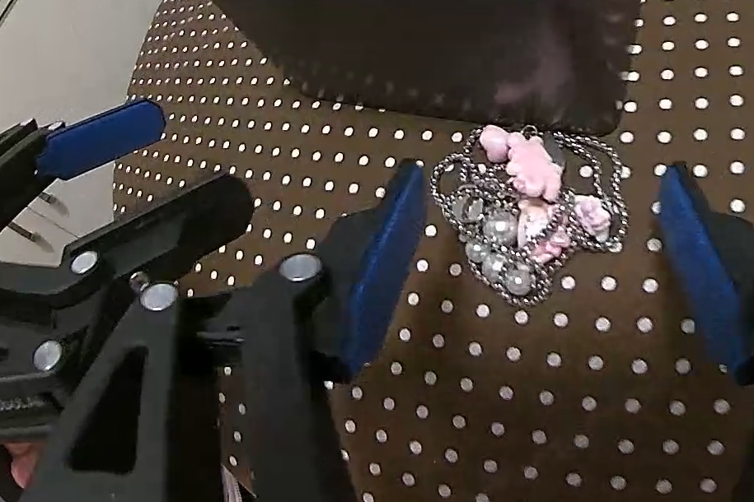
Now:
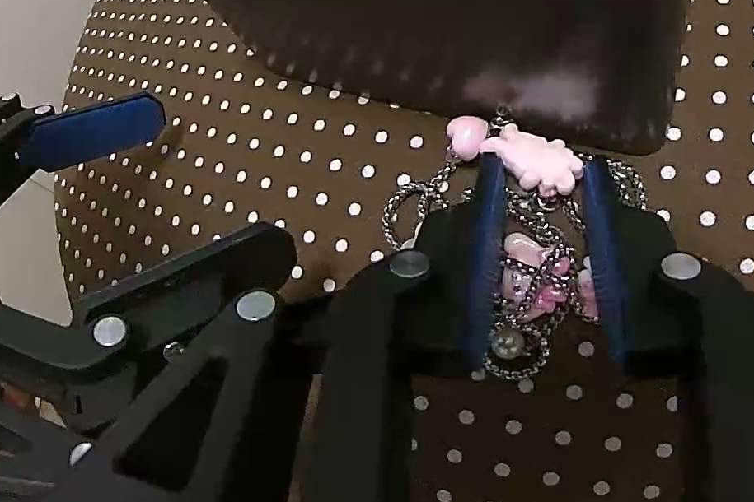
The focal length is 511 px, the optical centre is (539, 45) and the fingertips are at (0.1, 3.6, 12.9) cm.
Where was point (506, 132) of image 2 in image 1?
[491, 128]
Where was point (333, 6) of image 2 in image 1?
[349, 35]
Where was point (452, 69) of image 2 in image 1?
[447, 80]
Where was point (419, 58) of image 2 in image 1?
[421, 74]
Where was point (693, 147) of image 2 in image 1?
[645, 120]
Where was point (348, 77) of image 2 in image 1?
[369, 95]
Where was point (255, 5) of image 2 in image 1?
[290, 42]
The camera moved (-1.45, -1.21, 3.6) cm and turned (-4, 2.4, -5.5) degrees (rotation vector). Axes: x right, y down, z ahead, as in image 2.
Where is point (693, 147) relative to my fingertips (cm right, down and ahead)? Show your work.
In image 1: (645, 120)
Lens distortion: small
Corrected for the turn = (645, 120) rotated by (4, -2.4, 5.5) degrees = (616, 92)
Shift in x = 616 - 693 = -77 px
Pixels from centre = 616 - 539 = 77 px
Depth = (focal length * move right - pixels from centre * move ahead) / shift = (511 * (-1.45) - 77 * 3.6) / (-77) = (-740.95 - 277.2) / (-77) = -1018.15 / (-77) = 13.2 cm
Right of the camera ≈ 4.2 cm
Down from the camera ≈ 2.8 cm
From the fingertips = (right, down, depth) - fingertips = (4.2, 2.8, 13.2) - (0.1, 3.6, 12.9) = (4.1, -0.8, 0.3) cm
Between the fingers? maybe
